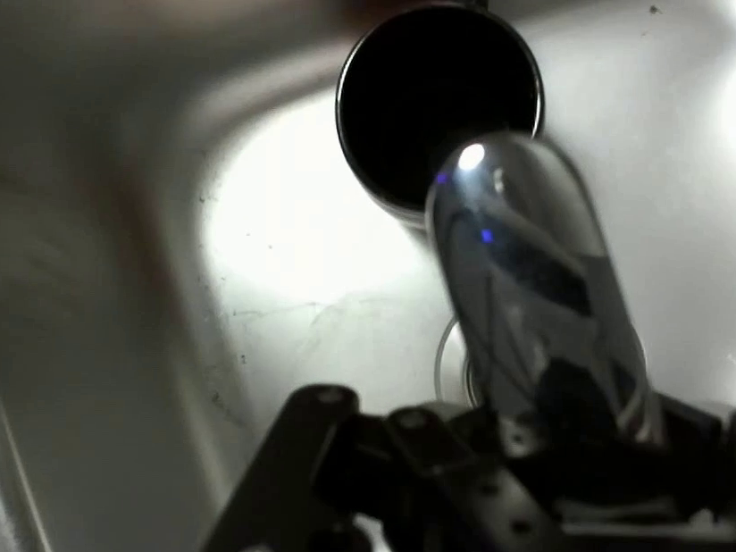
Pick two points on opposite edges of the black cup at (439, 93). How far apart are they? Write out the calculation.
Real size ≈ 8.7 cm
Edge pixels: (350, 167), (516, 31)
Size in the image = √((516 − 350)² + (167 − 31)²) = 215 px
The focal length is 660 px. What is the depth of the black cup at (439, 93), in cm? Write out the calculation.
Depth = focal length × real size ÷ size in the image = 660 × 8.7 ÷ 215 = 26.7 cm
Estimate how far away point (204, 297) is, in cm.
37.5
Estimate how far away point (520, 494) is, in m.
0.10
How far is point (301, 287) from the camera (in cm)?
38.0
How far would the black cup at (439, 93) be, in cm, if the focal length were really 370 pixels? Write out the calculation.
Depth = focal length × real size ÷ size in the image = 370 × 8.7 ÷ 215 = 15.0 cm
